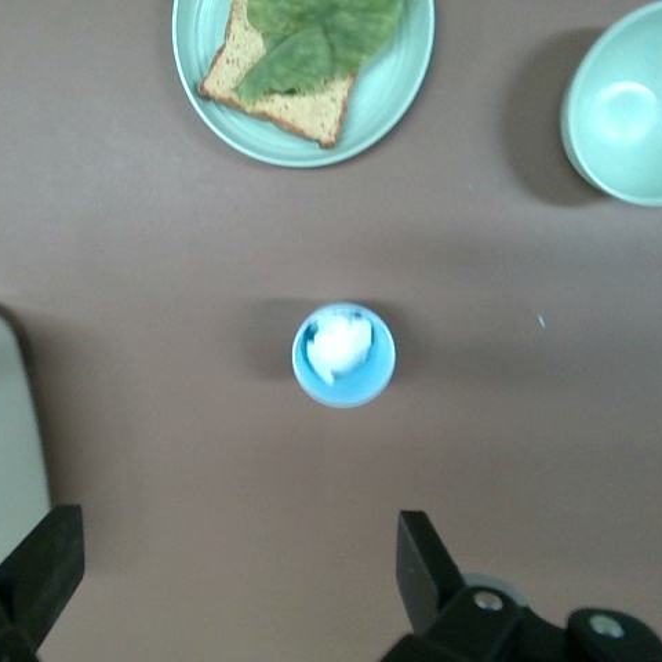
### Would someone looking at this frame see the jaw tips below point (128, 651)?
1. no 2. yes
1

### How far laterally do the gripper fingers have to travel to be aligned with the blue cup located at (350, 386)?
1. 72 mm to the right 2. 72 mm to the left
1

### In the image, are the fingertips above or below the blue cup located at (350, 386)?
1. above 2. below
2

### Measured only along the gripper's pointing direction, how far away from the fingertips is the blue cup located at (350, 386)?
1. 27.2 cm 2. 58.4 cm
1

